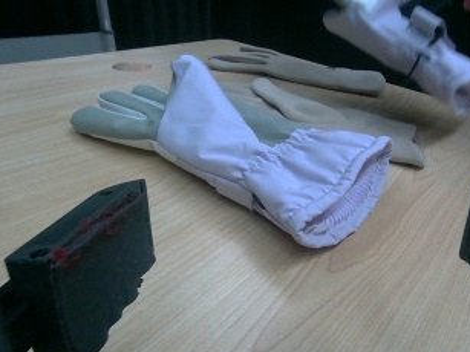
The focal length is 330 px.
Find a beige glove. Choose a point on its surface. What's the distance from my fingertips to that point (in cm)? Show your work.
Where the fingertips would meet: at (303, 205), depth ≈ 11.4 cm
Beige glove: at (256, 60), depth ≈ 46.5 cm
Ahead = object depth - fingertip depth = 46.5 - 11.4 = 35.1 cm
Right of the fingertips ≈ -3.7 cm
Down from the fingertips ≈ -18.0 cm
Distance = √(ahead² + right² + down²) = √(35.1² + (-3.7)² + (-18.0)²) = 39.6 cm
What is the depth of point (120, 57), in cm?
48.1
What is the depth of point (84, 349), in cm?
6.4
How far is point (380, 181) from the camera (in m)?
0.220
